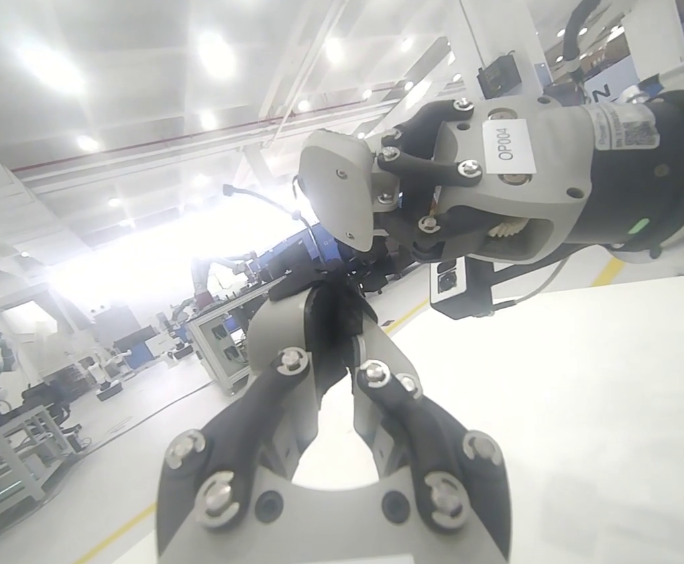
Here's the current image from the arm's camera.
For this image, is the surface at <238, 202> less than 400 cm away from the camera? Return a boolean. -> False
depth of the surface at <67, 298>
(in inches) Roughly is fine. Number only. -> 255
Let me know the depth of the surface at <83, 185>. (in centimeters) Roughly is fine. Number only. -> 630
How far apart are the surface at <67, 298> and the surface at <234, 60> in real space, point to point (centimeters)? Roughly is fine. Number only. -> 623
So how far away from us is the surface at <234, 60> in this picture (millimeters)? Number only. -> 6034
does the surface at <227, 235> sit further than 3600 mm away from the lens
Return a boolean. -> True
